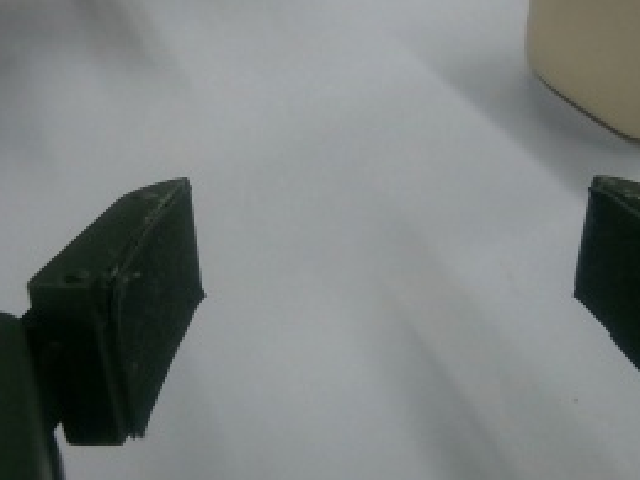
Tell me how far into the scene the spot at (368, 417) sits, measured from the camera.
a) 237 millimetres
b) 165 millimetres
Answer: b)
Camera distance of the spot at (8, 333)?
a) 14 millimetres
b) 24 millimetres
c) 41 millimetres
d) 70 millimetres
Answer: d)
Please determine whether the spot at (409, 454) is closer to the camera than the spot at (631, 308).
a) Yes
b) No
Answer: b)
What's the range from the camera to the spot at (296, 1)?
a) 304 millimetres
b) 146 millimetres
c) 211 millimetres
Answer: a)
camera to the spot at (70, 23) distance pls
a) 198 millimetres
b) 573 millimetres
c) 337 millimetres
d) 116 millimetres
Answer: c)
